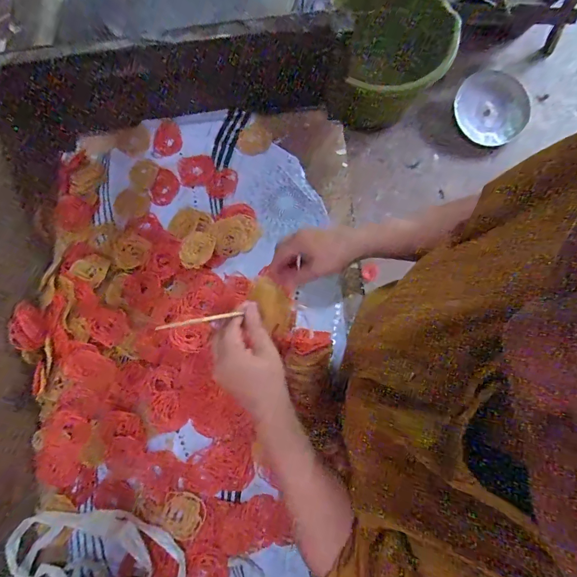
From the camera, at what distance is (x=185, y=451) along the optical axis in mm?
557

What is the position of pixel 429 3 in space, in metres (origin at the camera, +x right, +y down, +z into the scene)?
(0.493, -0.994, 1.257)

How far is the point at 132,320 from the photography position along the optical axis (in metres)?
0.591

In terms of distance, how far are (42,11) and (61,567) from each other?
3.355ft

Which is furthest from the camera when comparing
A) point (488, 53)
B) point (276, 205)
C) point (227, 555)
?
point (488, 53)

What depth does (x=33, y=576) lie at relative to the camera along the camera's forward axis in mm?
516

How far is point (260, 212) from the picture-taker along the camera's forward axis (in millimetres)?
643

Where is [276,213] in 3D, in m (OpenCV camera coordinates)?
(-0.021, -0.132, 0.636)

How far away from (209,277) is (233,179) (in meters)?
0.191

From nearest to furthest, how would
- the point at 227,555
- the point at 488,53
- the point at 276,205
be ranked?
1. the point at 227,555
2. the point at 276,205
3. the point at 488,53

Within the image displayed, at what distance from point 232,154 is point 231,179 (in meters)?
0.054

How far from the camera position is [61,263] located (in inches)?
23.55

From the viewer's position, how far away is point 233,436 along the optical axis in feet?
1.812

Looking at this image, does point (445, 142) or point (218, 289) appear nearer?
point (218, 289)

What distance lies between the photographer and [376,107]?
4.561 feet

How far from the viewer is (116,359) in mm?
575

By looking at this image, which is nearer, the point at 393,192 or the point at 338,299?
the point at 338,299

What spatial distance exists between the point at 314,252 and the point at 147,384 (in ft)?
1.124

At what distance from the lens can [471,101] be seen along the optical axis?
1426 mm

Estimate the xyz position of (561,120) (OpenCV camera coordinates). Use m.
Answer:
(1.011, -0.620, 1.332)

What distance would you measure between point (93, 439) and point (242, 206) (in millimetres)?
447

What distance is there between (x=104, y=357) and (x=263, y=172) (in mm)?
416

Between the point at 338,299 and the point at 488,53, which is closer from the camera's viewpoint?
the point at 338,299
